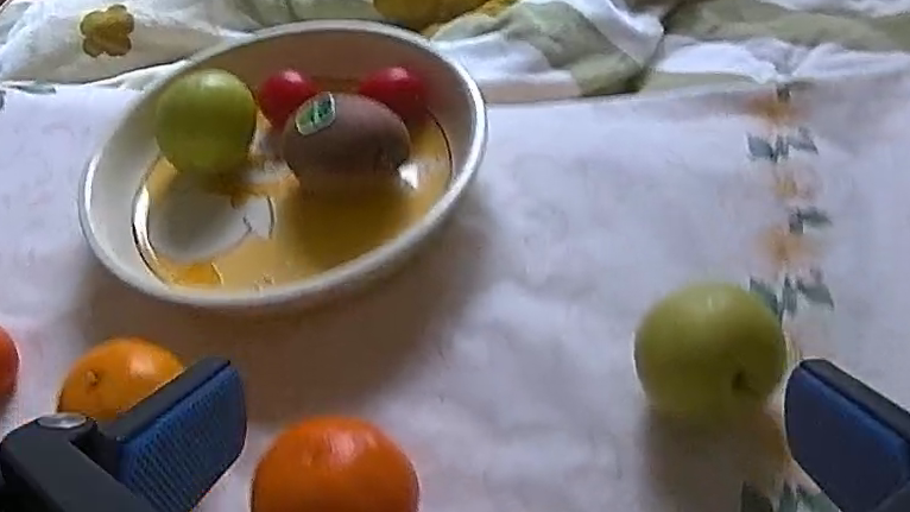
If the photo is trimmed a little at a time from the top, which of the green apple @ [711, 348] or the kiwi gets cut off first?

The kiwi

A cursor meant for the green apple was placed on the kiwi by mistake. Which direction, as seen in this photo, corrects it: right or left?

Right

Which side of the kiwi needs a block so the green apple can't slide sideways into it, left or right, from the camera's view?

Right

Pulling a blind down over this picture from the top, which disappears first: the kiwi or the green apple?

The kiwi

